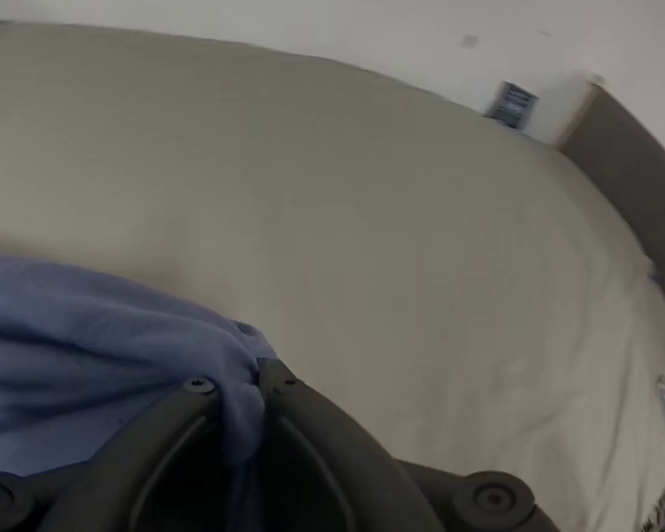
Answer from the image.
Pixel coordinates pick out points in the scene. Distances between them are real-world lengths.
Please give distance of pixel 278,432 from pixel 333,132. Roughly 0.542 m
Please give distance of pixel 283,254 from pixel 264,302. Roughly 0.063 m
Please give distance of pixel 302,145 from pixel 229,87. Roughly 0.199 m
